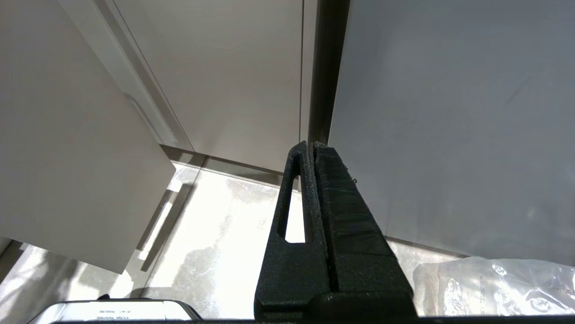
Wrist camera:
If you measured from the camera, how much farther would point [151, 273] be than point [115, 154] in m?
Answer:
0.18
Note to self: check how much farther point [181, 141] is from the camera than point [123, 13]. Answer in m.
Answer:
0.30
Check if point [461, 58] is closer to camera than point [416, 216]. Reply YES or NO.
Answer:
YES
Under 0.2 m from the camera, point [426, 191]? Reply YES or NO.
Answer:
NO
